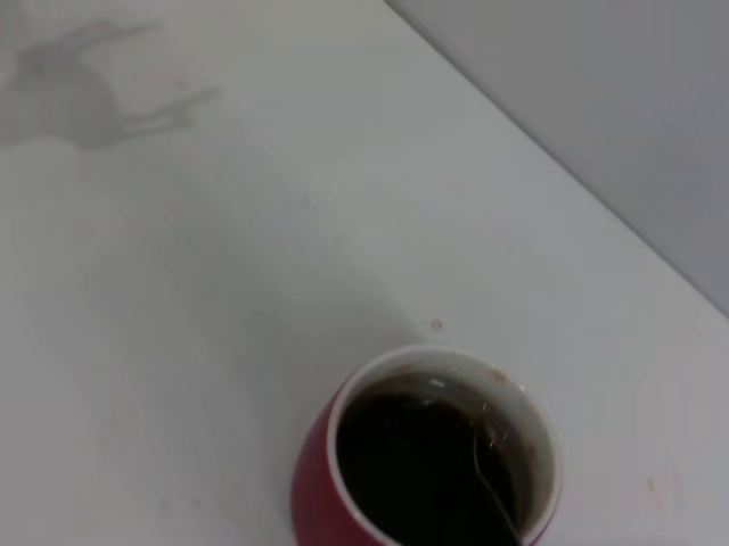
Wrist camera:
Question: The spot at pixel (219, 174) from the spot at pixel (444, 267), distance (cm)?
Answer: 13.5 cm

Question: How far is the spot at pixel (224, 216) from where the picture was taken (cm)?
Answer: 36.9 cm

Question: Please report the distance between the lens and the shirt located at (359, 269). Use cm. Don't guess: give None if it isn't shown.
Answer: None

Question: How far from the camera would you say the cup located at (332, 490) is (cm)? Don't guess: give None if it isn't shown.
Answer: 21.9 cm

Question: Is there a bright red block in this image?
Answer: nope

